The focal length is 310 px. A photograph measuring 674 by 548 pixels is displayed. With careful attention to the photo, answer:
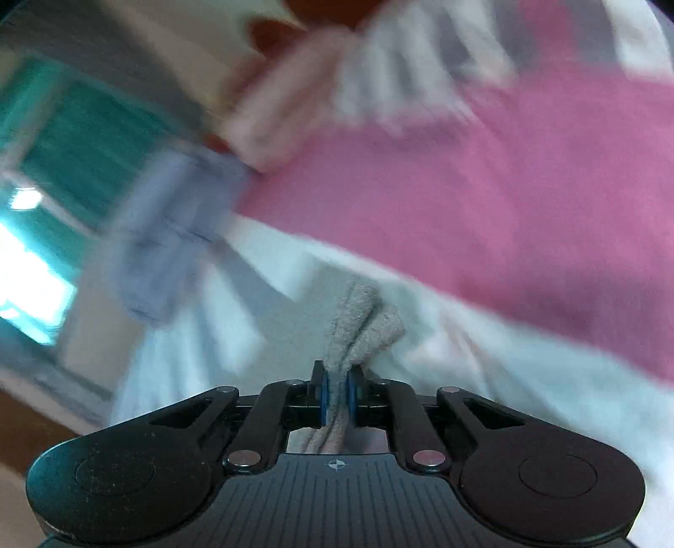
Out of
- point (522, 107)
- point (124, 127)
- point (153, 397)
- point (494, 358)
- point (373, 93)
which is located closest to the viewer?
point (494, 358)

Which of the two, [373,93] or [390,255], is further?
[373,93]

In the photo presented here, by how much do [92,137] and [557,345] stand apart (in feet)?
6.661

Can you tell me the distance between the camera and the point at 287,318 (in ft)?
0.944

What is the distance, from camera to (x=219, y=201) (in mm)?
766

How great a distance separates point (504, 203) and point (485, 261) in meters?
0.045

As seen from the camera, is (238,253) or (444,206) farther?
(238,253)

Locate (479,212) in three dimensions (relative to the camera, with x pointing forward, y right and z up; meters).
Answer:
(0.190, 0.093, 0.052)

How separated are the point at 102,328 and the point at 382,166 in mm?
1771

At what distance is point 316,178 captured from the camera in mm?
438

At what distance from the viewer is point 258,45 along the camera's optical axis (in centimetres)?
98.9

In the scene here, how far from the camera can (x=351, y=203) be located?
31.8 centimetres

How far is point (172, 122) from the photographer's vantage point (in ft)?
4.216

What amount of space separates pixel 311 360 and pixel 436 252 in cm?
11.8

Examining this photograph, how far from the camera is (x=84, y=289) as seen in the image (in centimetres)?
131.0

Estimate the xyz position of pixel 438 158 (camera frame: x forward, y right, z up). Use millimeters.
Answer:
(253, 89, 117)

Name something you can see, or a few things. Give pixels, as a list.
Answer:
- pants (362, 321)

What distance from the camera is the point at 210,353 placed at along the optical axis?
1.278 feet
